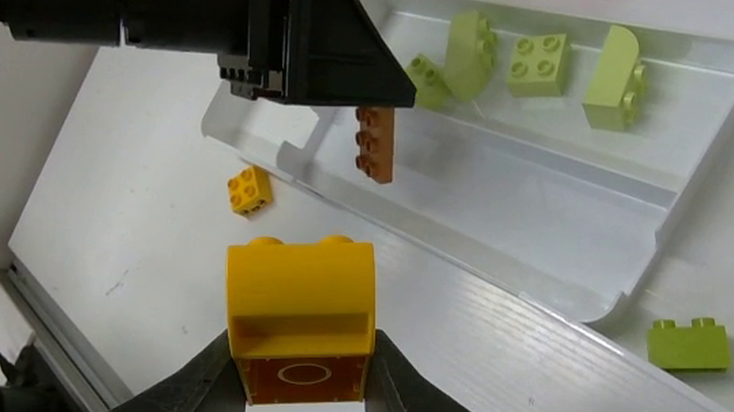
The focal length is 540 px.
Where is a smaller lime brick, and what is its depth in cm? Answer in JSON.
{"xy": [699, 347], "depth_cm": 24.2}
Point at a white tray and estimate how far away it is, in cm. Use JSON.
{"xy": [558, 208], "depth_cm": 32.1}
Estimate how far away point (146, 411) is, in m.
0.09
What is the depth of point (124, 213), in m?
0.58
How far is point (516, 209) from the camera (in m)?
0.34
